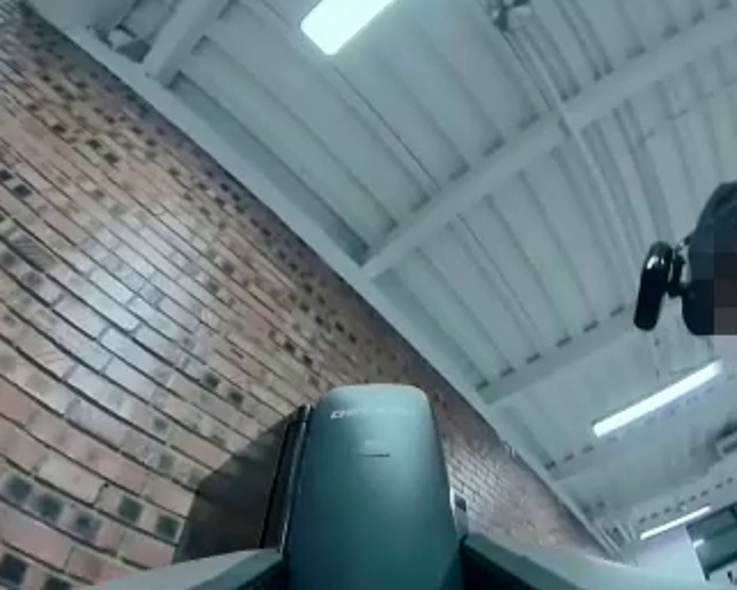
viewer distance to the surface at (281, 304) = 1.25 m
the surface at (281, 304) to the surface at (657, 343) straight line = 2.95 m
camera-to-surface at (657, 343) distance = 2.38 m
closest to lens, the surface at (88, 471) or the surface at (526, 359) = the surface at (88, 471)
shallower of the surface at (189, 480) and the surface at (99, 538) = the surface at (99, 538)
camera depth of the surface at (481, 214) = 2.05 m
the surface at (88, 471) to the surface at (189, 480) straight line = 0.21 m
